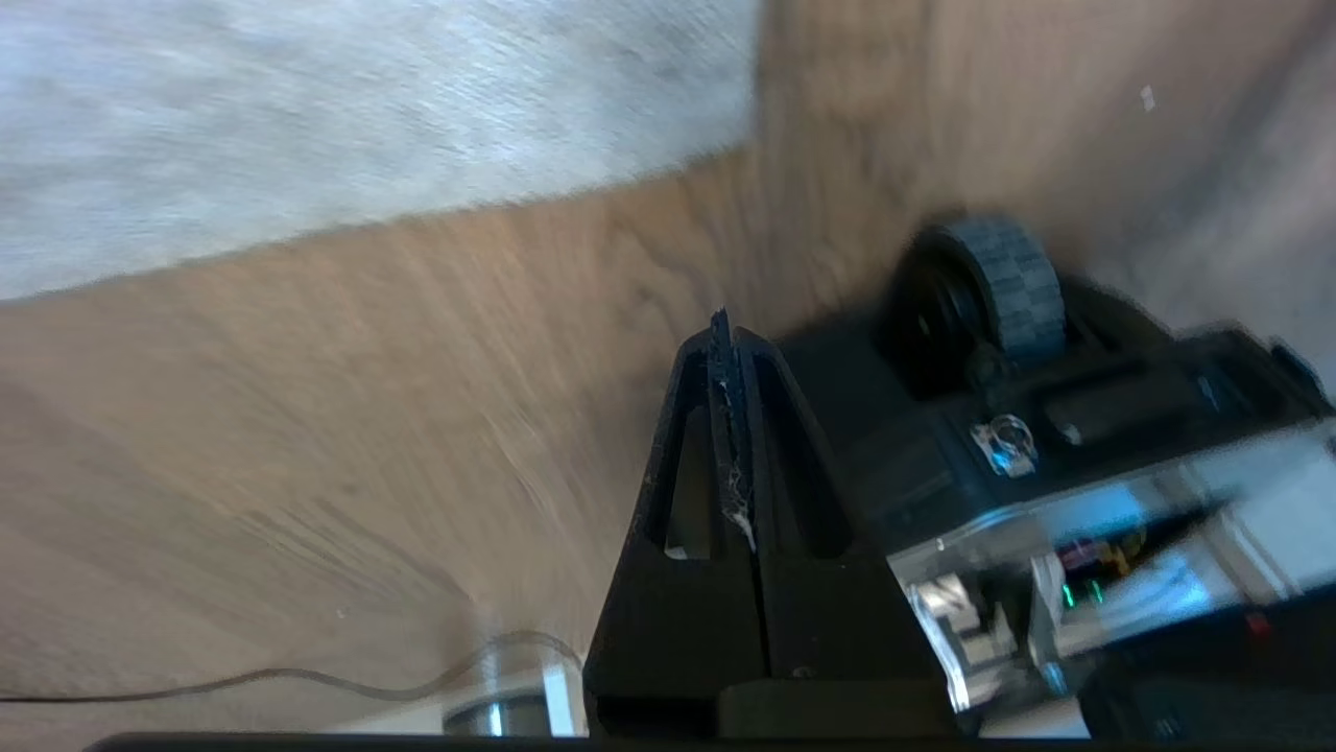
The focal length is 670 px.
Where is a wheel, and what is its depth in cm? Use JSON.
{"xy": [976, 294], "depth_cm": 47.5}
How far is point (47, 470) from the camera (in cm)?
51.1
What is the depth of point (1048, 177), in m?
0.535
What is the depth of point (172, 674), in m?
0.845
